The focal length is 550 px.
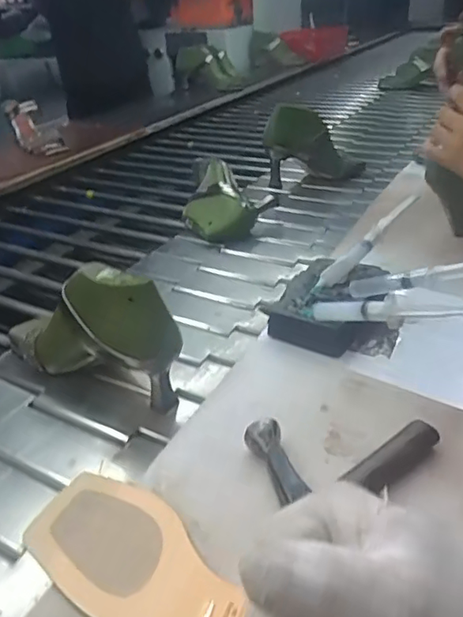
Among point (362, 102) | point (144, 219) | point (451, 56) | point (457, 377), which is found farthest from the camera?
point (362, 102)

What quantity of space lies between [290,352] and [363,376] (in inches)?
2.88

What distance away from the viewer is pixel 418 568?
22.9 cm

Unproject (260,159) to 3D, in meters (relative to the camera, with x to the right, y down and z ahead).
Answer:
(0.066, -0.340, 1.251)

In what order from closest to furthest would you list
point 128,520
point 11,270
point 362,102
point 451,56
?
point 128,520 < point 451,56 < point 11,270 < point 362,102

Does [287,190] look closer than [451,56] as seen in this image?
No

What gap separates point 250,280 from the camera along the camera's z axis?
2.541 feet

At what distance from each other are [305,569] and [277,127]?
904 mm

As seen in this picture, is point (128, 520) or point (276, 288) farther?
point (276, 288)

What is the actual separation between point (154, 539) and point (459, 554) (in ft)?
0.644

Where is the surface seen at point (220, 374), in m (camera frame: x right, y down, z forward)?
(-0.011, 0.070, 0.597)

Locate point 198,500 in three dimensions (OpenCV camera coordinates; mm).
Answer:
(-23, 133, 395)

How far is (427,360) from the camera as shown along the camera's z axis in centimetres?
53.1

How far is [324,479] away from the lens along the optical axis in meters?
0.404

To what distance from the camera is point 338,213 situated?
96.2cm

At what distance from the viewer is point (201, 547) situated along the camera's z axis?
1.176 ft

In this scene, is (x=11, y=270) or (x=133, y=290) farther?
(x=11, y=270)

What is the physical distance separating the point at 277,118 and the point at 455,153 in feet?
1.406

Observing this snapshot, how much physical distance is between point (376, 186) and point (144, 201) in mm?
453

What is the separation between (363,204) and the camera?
3.279ft

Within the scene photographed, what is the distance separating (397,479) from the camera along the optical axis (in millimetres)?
386

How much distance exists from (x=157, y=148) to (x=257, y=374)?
1058mm

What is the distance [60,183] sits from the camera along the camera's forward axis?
118.5cm
